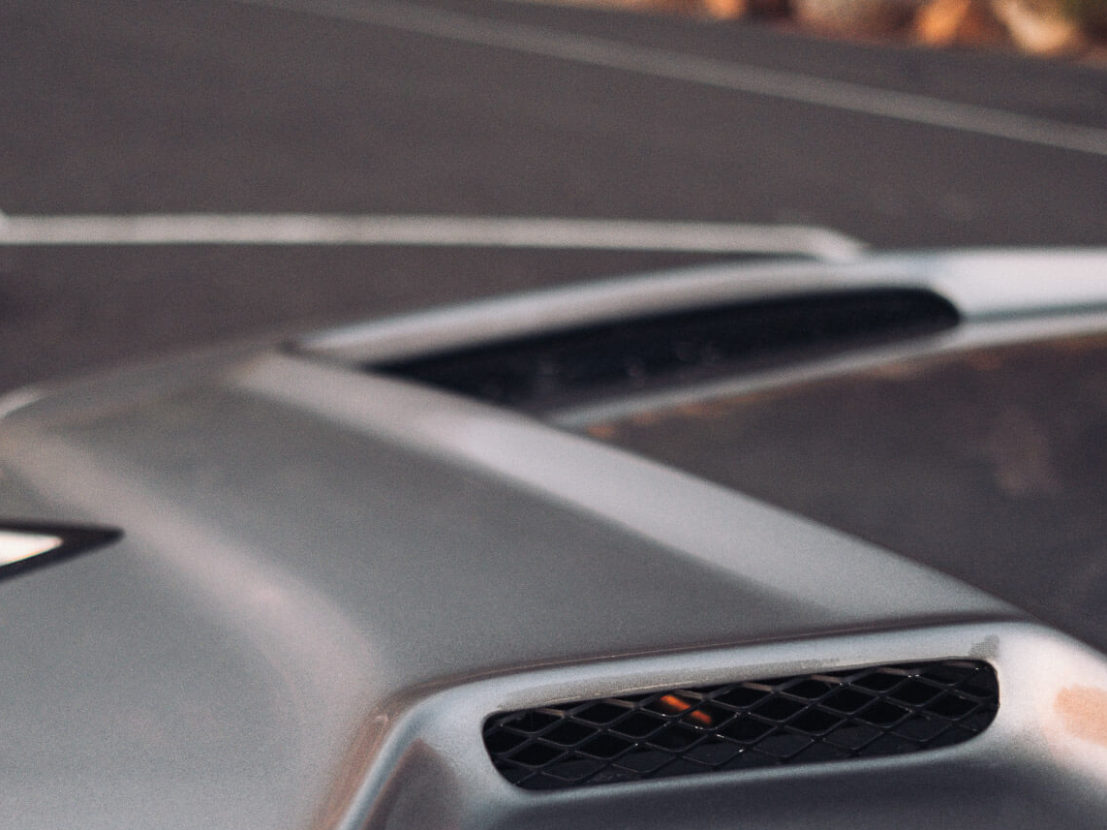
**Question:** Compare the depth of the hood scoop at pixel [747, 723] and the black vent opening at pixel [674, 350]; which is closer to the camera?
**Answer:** The hood scoop.

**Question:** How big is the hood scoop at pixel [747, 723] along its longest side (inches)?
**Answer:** Approx. 8.6 inches.

